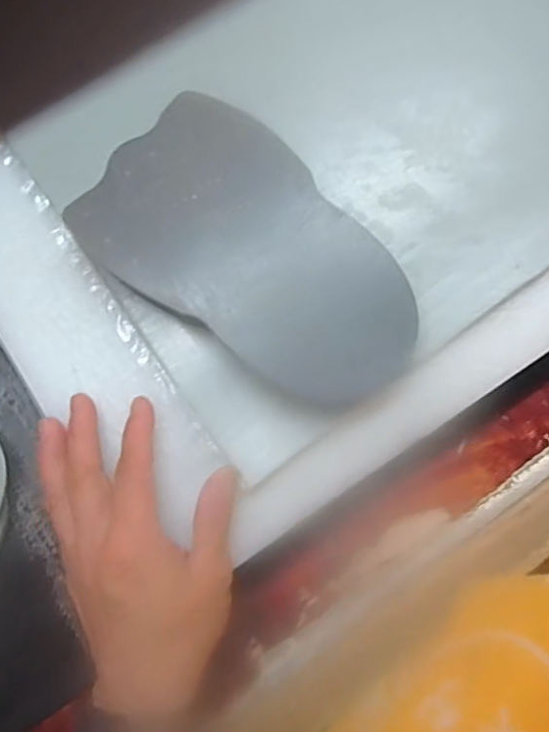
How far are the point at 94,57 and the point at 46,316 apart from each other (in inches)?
7.22

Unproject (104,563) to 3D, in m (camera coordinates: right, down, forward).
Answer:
(-0.077, 0.090, 0.279)

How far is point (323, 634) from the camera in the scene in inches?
13.56

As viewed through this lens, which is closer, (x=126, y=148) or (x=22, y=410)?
(x=126, y=148)

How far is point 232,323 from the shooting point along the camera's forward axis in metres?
0.30

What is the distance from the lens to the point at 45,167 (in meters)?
0.35

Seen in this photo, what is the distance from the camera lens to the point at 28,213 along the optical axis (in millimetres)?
343

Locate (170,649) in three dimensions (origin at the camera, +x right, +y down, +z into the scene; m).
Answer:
(-0.047, 0.128, 0.278)

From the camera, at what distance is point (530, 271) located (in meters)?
0.33

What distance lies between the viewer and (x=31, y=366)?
1.076 feet

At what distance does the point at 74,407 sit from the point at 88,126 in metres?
0.18

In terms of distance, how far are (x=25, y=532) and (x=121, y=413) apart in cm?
9.6

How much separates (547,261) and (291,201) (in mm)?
148

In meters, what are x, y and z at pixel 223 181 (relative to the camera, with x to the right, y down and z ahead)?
(-0.027, -0.099, 0.316)

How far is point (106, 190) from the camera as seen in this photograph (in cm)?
31.4

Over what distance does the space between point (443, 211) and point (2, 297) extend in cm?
25.4

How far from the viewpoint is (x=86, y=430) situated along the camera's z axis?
0.31 m

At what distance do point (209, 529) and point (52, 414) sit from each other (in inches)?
4.14

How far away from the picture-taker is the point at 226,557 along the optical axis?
0.30 m

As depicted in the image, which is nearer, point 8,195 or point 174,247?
point 174,247

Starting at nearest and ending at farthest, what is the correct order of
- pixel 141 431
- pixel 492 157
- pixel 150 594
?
pixel 150 594 < pixel 141 431 < pixel 492 157

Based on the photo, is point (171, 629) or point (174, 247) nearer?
point (171, 629)

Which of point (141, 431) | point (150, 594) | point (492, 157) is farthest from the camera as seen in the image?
point (492, 157)
